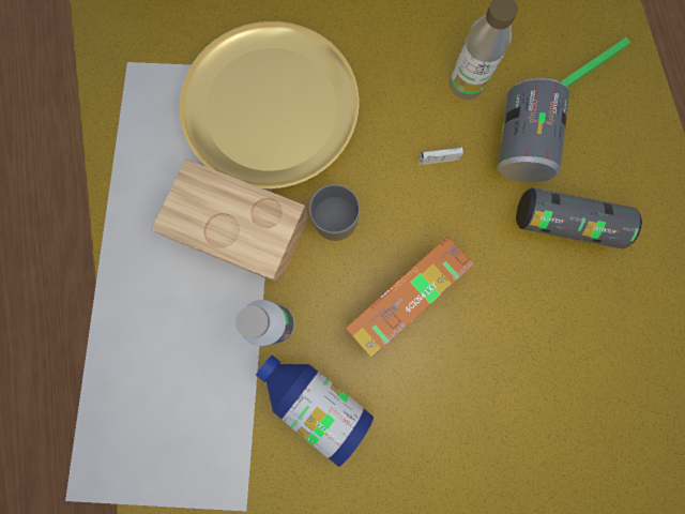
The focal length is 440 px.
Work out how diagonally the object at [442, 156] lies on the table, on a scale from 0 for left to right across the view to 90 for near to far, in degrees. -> 7 deg
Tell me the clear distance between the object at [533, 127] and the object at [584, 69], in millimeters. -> 33 millimeters
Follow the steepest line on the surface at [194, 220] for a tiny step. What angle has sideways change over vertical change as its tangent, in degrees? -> 90 deg
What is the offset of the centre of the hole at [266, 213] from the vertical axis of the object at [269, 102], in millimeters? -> 163 millimeters
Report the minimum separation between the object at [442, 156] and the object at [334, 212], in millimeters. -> 104 millimeters
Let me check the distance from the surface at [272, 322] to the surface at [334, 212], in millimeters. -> 200 millimeters
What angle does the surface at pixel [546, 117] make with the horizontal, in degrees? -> 1 deg
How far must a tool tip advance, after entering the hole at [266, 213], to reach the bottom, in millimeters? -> 7 millimeters
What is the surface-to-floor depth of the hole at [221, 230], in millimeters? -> 7 millimeters
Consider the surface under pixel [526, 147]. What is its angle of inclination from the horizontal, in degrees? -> 28 deg
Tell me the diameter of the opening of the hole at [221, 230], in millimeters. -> 42 millimeters
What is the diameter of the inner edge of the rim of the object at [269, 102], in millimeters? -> 235 millimeters
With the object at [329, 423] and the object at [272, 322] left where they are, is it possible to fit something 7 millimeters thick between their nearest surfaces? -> yes
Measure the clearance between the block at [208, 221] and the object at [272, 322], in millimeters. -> 27 millimeters
